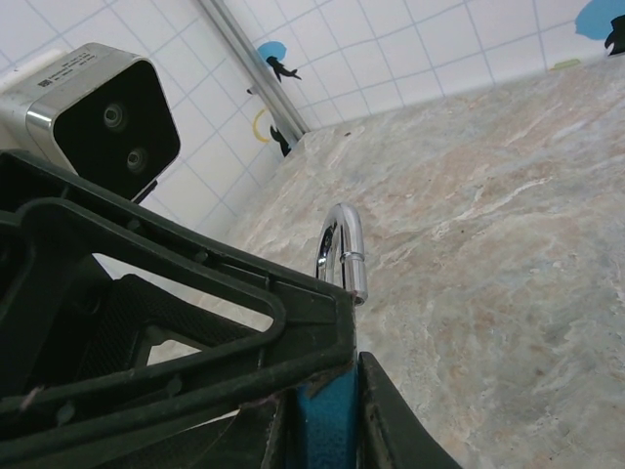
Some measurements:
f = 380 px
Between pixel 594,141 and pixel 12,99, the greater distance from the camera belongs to pixel 594,141.
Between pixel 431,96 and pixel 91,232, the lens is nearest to pixel 91,232.
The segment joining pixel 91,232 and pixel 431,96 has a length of 25.2 inches.
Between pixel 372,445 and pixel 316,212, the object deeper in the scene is pixel 316,212.
